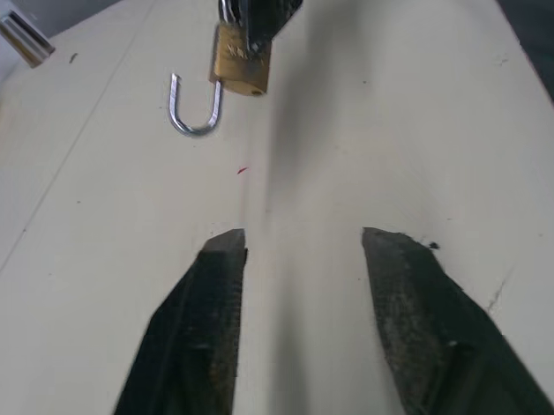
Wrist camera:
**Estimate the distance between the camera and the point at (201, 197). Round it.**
Somewhere near 0.19 metres.

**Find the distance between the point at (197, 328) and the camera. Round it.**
Around 0.06 metres.

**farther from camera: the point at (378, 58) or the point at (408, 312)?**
The point at (378, 58) is the more distant one.

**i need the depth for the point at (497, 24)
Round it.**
Around 0.18 metres.

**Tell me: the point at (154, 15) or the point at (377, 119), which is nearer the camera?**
The closer one is the point at (377, 119).

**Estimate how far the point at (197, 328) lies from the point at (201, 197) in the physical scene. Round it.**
Just about 0.14 metres.

